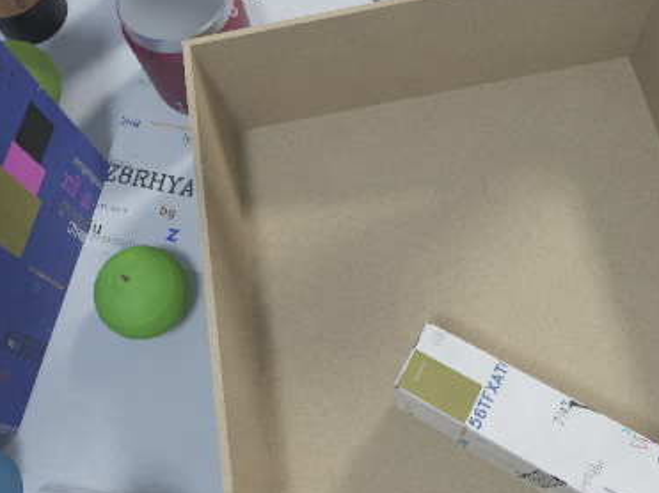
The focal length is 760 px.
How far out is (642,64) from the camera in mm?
526

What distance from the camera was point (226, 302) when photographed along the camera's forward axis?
16.88 inches

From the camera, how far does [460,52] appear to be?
19.90 inches

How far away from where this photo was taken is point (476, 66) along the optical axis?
0.526 m

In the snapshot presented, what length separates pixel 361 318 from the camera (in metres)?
0.506

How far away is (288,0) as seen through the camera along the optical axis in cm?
59.6

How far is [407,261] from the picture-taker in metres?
0.515

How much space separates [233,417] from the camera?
1.300 ft
